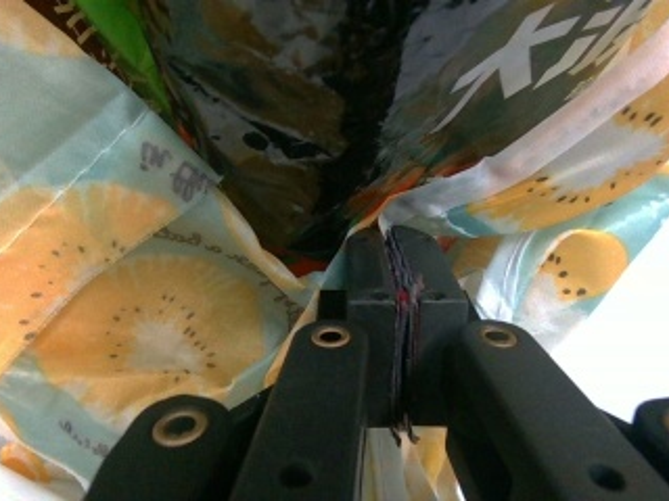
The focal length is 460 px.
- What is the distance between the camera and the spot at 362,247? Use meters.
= 0.097
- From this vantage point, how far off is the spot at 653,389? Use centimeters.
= 15.3
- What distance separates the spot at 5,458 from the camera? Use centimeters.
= 14.7
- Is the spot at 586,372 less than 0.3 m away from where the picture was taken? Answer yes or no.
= Yes.
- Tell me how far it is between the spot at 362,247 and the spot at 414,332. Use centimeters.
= 2.5
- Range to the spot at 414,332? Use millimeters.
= 79
